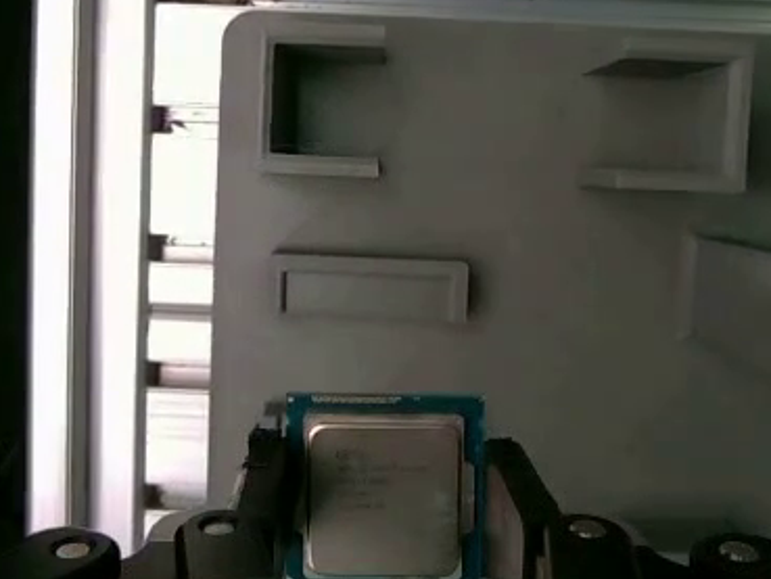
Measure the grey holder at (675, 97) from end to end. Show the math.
True size ≈ 3.8 cm
Edges: (665, 188), (670, 40)
Size in pixels = sqrt((670 - 665)^2 + (188 - 40)^2) = 148 px
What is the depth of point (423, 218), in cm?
24.9
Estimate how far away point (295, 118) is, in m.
0.246
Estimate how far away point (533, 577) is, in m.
0.117
